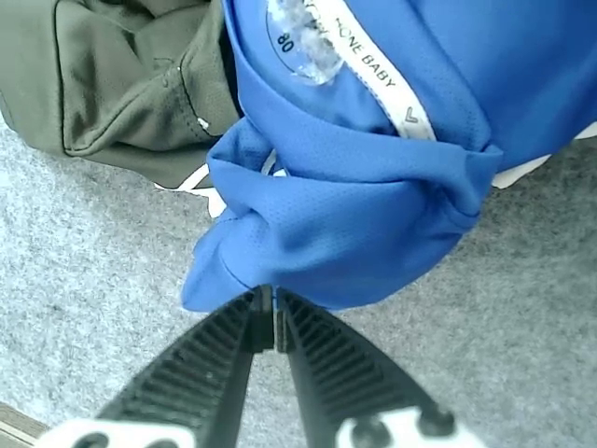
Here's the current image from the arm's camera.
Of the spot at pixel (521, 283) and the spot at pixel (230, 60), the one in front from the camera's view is the spot at pixel (230, 60).
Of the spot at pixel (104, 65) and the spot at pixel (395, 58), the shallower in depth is the spot at pixel (395, 58).
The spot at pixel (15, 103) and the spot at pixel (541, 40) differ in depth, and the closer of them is the spot at pixel (541, 40).
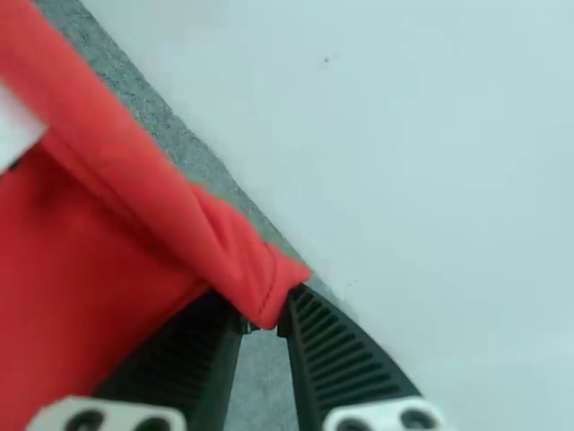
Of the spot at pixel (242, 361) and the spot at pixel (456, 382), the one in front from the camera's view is the spot at pixel (242, 361).
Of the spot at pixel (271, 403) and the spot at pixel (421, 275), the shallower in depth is the spot at pixel (271, 403).
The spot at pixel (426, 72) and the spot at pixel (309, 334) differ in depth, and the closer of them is the spot at pixel (309, 334).
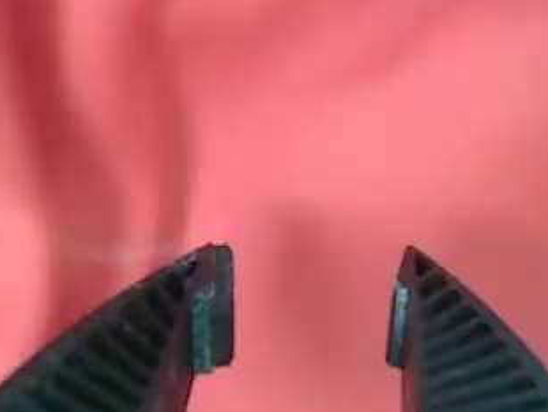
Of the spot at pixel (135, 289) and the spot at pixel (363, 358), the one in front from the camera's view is the spot at pixel (135, 289).
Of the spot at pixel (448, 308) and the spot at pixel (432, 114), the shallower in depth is the spot at pixel (448, 308).
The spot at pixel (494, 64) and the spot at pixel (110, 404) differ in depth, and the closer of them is the spot at pixel (110, 404).
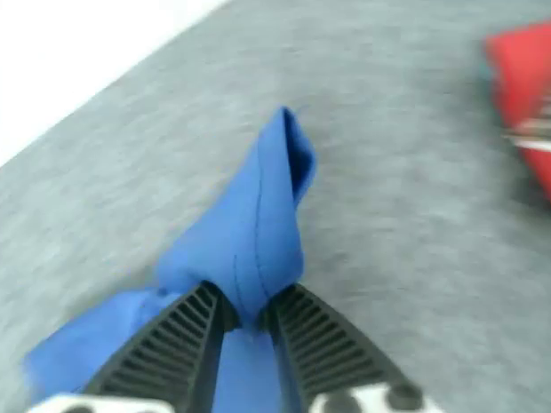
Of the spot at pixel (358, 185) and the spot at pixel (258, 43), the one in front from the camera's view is the spot at pixel (358, 185).
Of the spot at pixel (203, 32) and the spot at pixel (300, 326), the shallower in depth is the spot at pixel (300, 326).
